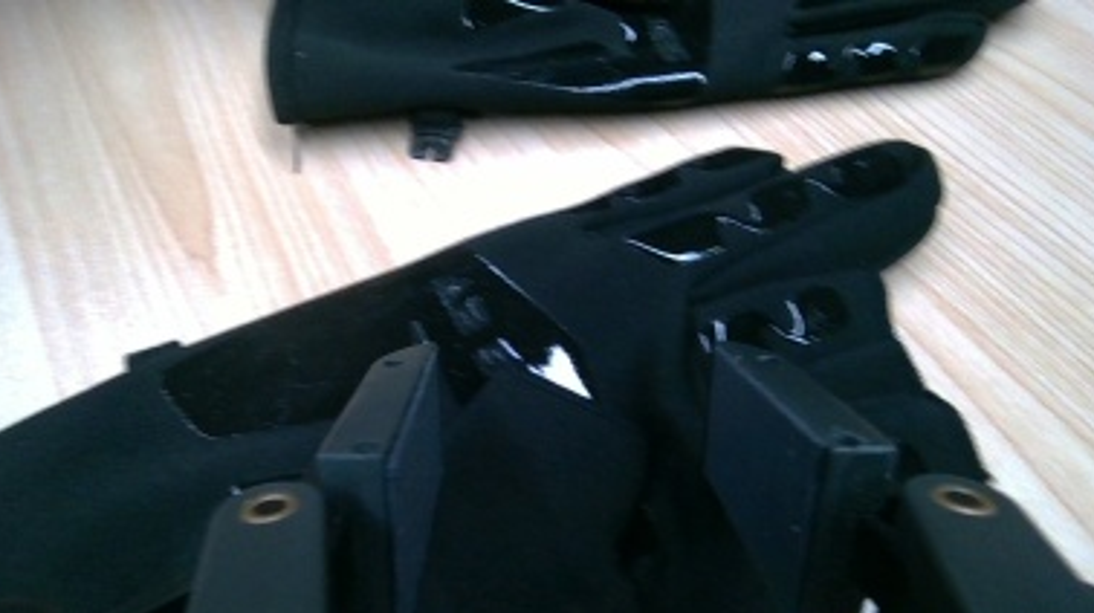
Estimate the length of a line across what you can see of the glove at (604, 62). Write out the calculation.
Actual size ≈ 18.8 cm
Edge pixels: (270, 62), (965, 62)
Apparent size = 965 - 270 = 695 px
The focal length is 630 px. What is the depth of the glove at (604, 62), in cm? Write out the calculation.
Distance = focal length × actual size / apparent size = 630 × 18.8 / 695 = 17.0 cm
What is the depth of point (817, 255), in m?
0.14
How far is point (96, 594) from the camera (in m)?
0.09
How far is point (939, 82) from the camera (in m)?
0.18
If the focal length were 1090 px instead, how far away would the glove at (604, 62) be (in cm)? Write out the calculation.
Distance = focal length × actual size / apparent size = 1090 × 18.8 / 695 = 29.5 cm
